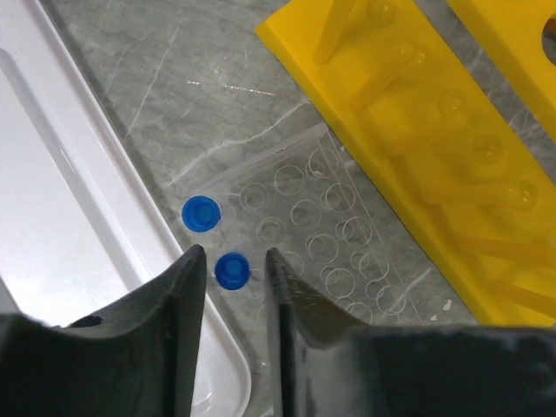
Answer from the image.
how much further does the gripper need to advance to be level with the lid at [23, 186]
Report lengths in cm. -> 6
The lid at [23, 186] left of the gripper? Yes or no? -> Yes.
